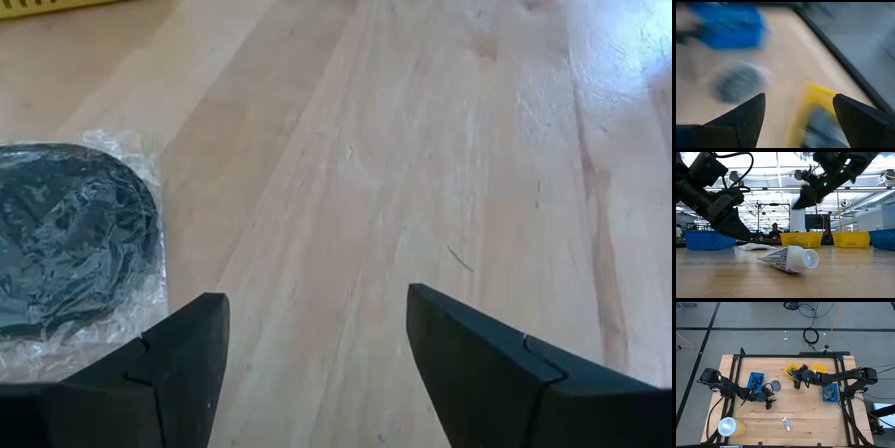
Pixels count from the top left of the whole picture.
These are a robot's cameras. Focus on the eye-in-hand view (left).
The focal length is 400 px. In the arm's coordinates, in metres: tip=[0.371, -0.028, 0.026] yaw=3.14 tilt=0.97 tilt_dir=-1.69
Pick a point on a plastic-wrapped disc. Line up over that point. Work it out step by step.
Plastic-wrapped disc: pixel (7, 243)
Spot straight below the gripper: (291, 343)
Error right in the picture ≈ -0.099 m
Error up in the picture ≈ 0.028 m
Picture right, in the arm's axes = (cos(yaw), sin(yaw)) = (cos(3.14), sin(3.14)) = (-1.000, 0.002)
Picture up, in the arm's axes = (-sin(yaw), cos(yaw)) = (-0.002, -1.000)
Move = error right · picture right + error up · picture up = -0.099 · (-1.000, 0.002) + 0.028 · (-0.002, -1.000) = (0.099, -0.028) m
Goal = tip + move = (0.371, -0.028) + (0.099, -0.028) = (0.470, -0.056) m
Distance to move = √(0.099² + (-0.028)²) = 0.103 m
Lined up before moving (within 0.02 m)? 0.103 ≥ 0.02, so no
